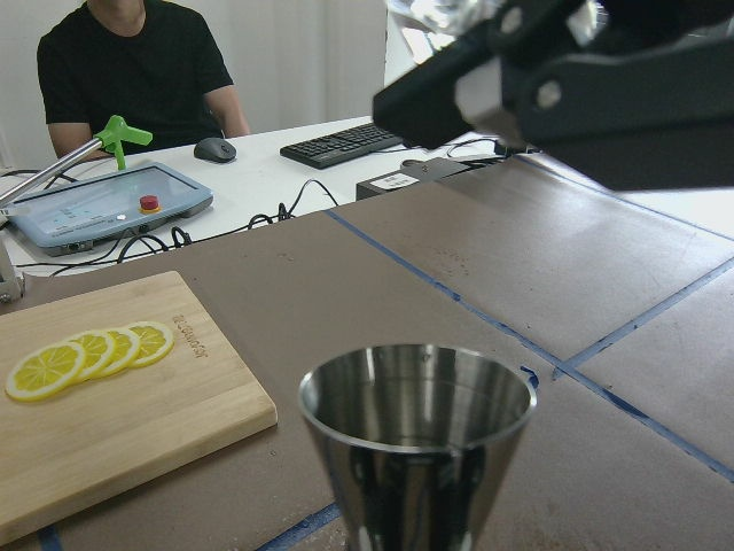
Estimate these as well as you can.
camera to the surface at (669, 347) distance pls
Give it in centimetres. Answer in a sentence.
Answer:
The surface at (669, 347) sits 50 centimetres from the camera.
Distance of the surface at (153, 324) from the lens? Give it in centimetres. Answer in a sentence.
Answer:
The range from the camera to the surface at (153, 324) is 47 centimetres.
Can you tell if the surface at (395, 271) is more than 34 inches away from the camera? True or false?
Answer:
False
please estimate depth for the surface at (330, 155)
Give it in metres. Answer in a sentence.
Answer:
Along the camera's viewing axis, the surface at (330, 155) is 1.20 metres out.
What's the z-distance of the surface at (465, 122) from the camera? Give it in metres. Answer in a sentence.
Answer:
The distance between the lens and the surface at (465, 122) is 0.13 metres.
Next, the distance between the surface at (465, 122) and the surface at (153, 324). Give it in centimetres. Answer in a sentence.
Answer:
A string stretched from the surface at (465, 122) to the surface at (153, 324) would measure 41 centimetres.
